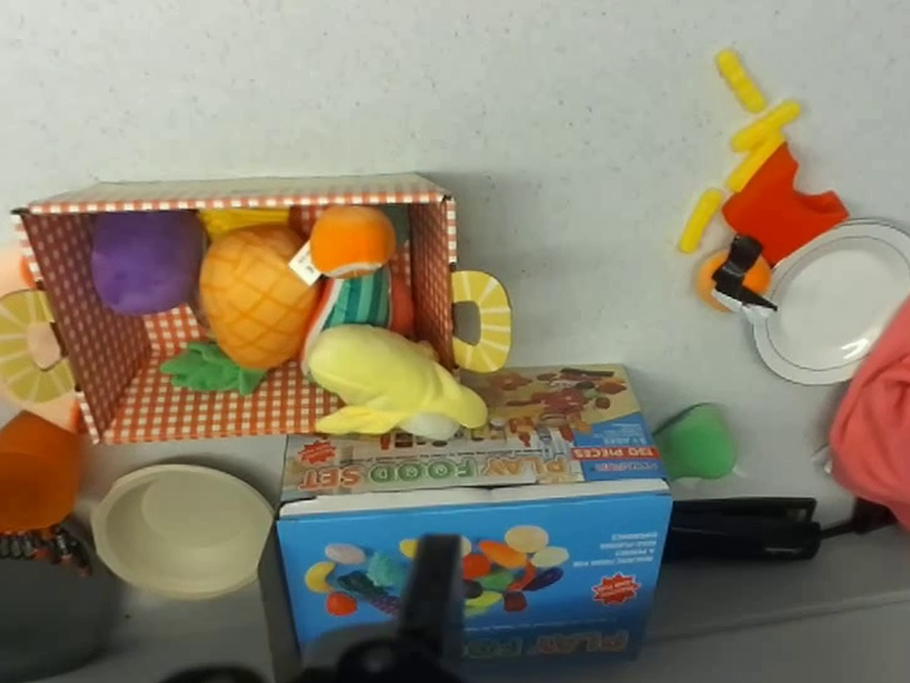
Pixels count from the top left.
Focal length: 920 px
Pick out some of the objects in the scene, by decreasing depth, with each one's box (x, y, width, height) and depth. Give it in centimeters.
red checkered box: [15, 175, 442, 268]; 67.8 cm
blue play food box: [277, 365, 395, 295]; 64.1 cm
plush pineapple: [200, 223, 116, 147]; 60.9 cm
purple plush fruit: [90, 211, 115, 105]; 60.5 cm
yellow plush banana: [309, 325, 179, 116]; 59.3 cm

